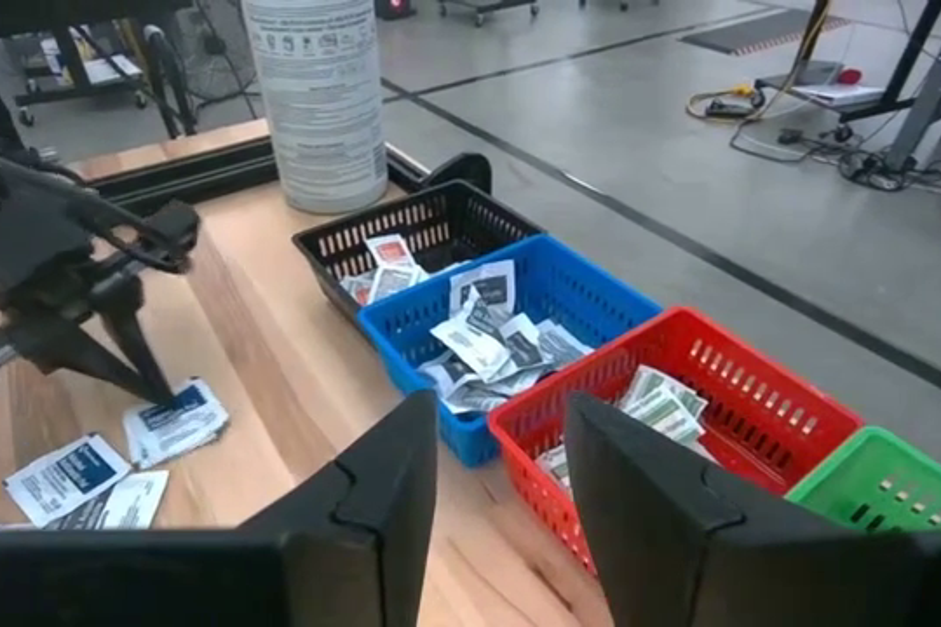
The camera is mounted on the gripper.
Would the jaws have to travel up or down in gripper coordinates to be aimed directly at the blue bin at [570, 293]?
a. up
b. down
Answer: b. down
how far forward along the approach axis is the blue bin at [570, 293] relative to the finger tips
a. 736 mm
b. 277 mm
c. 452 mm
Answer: b. 277 mm
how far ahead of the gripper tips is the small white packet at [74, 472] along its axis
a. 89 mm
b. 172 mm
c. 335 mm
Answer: b. 172 mm
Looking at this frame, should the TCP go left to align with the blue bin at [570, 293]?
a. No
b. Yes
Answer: a. No
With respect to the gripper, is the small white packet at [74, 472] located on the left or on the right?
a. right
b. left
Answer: b. left
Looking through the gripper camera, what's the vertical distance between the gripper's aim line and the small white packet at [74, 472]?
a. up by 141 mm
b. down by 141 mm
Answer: b. down by 141 mm
